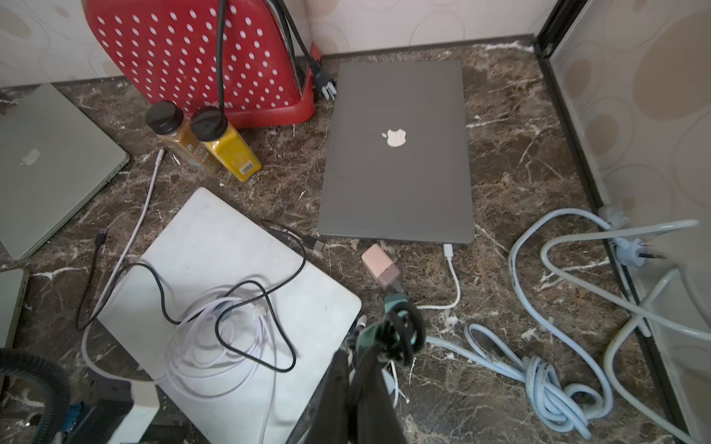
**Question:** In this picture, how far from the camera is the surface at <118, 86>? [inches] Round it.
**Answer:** 20 in

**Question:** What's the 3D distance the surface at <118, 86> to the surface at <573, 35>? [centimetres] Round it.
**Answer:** 86 cm

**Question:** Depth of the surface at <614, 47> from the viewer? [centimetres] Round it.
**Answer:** 37 cm

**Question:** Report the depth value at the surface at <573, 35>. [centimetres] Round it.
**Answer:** 43 cm

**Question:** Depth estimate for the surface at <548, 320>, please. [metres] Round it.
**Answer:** 0.30 m

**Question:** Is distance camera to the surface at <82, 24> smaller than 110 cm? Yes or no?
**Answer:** Yes

